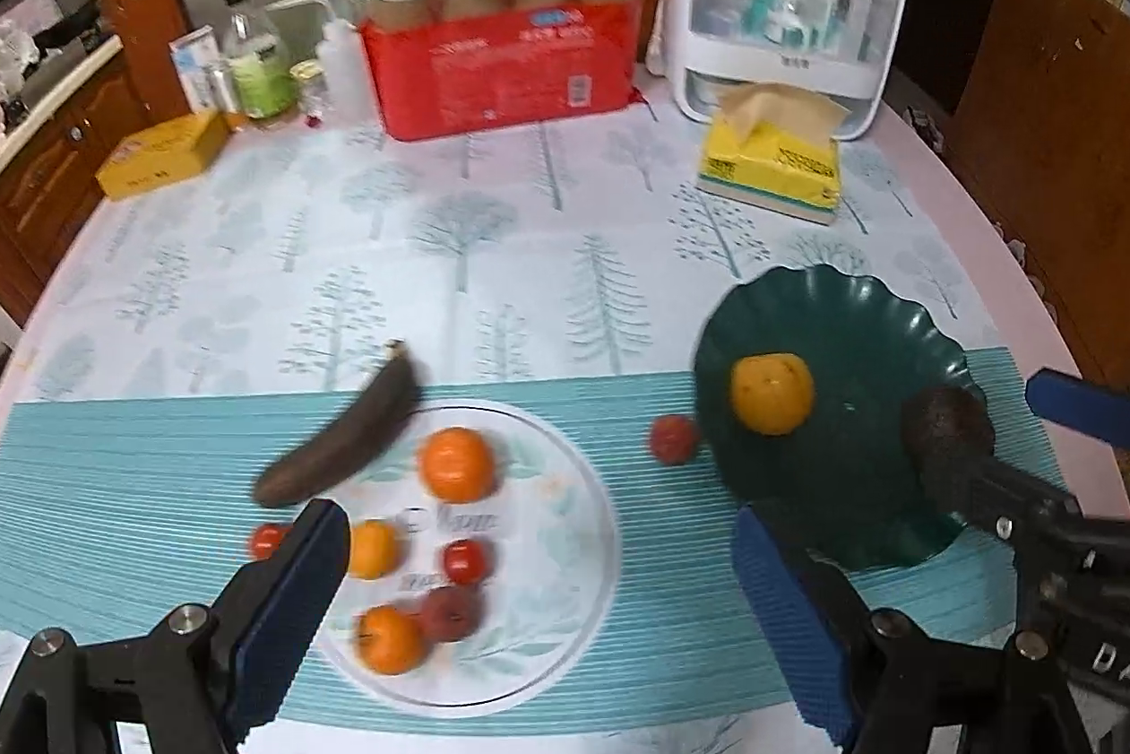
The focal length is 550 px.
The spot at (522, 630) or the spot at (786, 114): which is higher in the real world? the spot at (786, 114)
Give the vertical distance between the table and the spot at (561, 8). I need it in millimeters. about 140 millimeters
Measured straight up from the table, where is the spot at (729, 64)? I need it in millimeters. about 90 millimeters
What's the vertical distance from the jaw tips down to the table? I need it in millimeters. about 190 millimeters
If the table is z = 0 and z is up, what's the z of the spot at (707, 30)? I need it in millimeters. about 119 millimeters
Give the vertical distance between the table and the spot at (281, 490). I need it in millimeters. about 22 millimeters
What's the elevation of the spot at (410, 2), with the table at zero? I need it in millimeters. about 167 millimeters
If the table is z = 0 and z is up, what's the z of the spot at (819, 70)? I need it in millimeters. about 99 millimeters
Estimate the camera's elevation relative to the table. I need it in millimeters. about 316 millimeters
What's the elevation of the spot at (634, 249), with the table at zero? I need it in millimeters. about 0 millimeters
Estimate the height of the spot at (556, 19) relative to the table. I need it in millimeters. about 128 millimeters
